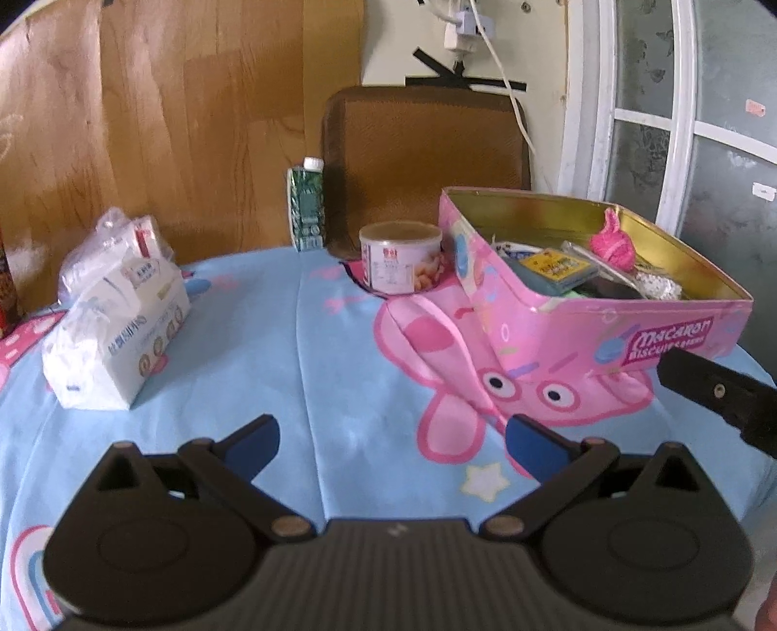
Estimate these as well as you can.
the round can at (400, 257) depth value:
0.339 m.
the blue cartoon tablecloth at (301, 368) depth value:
0.261 m.
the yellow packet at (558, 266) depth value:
0.326 m.
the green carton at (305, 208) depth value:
0.471 m.
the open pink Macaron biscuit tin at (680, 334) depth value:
0.240 m.
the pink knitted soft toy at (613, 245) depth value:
0.355 m.
